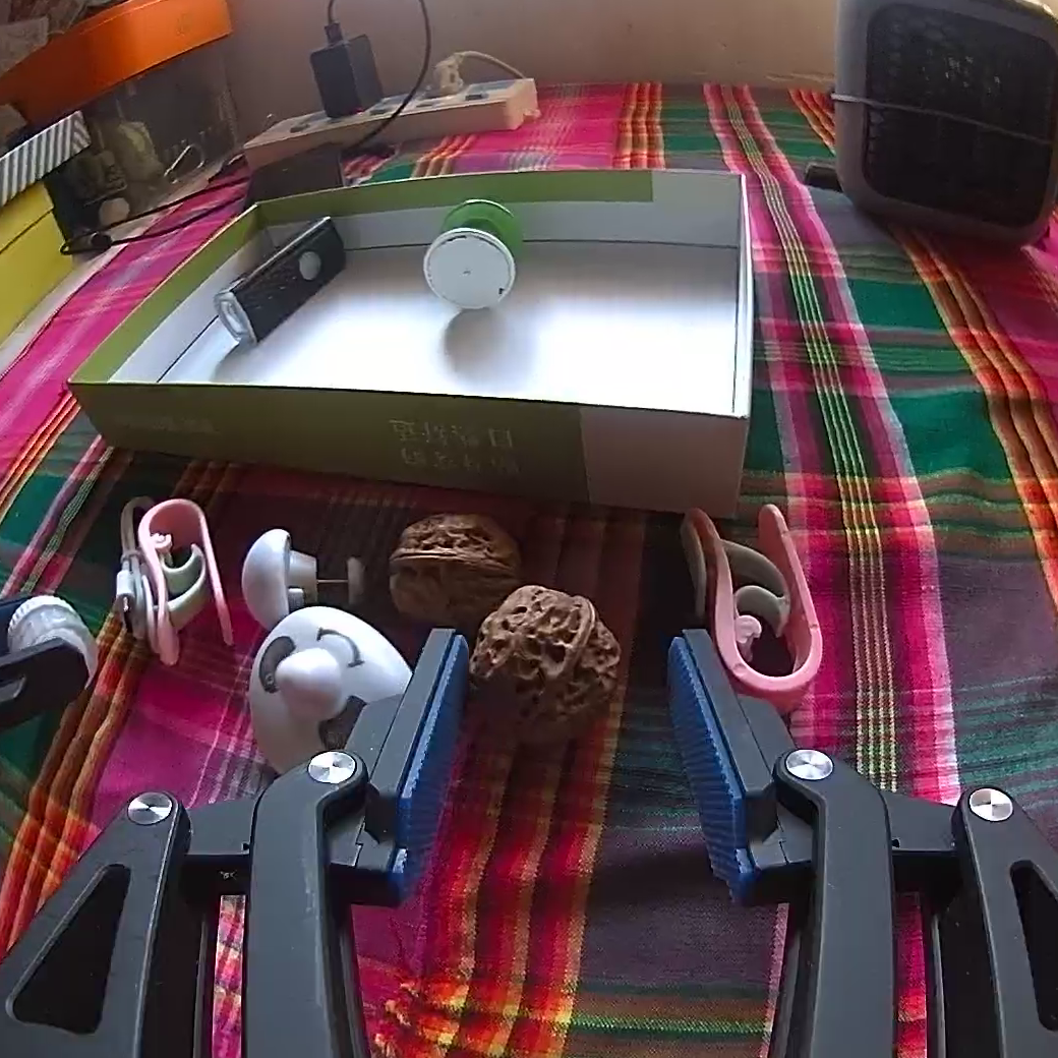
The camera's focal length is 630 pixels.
Query: After swapping the rough brown walnut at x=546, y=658 with the grey portable speaker, is the rough brown walnut on the left or right side of the grey portable speaker, as seen by the camera?
Result: Right
Query: Placing a thin print of this photo face down on a lightbox and looking down through the paper, which side would the grey portable speaker appear on: right or left?
Result: Left
Query: Suppose a haze effect is added that grows stronger toward the bottom of the picture; which of the grey portable speaker or the rough brown walnut looks hazier?
Result: The rough brown walnut
Query: For which would a laser rangefinder at the camera measure a shorter light flight time: the rough brown walnut or the grey portable speaker?
Result: The rough brown walnut
